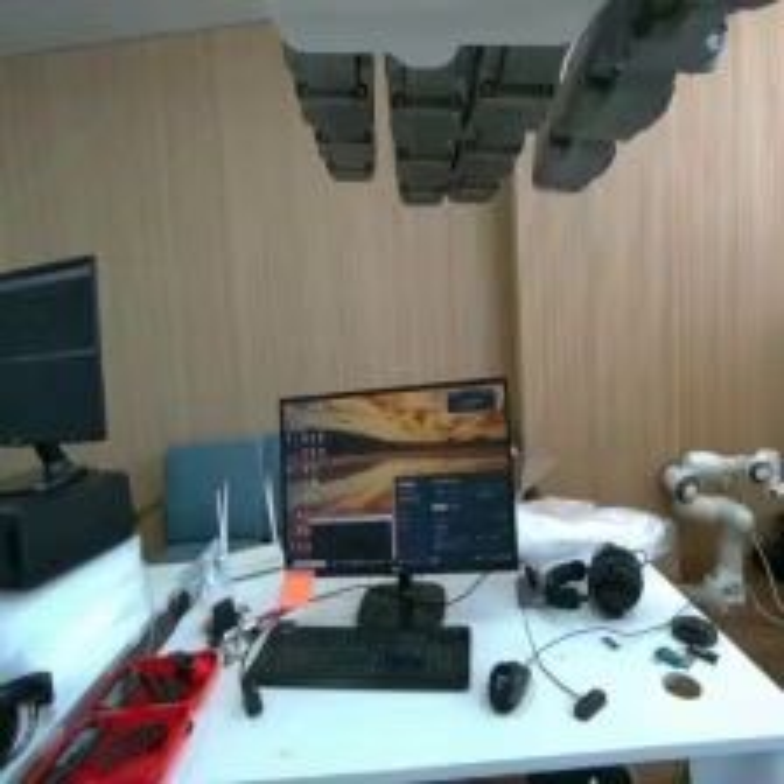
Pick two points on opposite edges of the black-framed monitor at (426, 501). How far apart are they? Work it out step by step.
Physical size ≈ 53.2 cm
Endpoints: (286, 510), (513, 497)
Size in pixels = √((513 - 286)² + (510 - 497)²) = 227 px
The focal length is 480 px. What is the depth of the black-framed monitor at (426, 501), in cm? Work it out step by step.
Depth = focal length · physical size / size in pixels = 480 · 53.2 / 227 = 112.5 cm
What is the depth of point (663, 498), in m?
2.65
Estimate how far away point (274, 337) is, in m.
2.90
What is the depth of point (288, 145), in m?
2.83
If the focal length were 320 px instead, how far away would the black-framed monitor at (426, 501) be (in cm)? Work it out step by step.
Depth = focal length · physical size / size in pixels = 320 · 53.2 / 227 = 75.0 cm
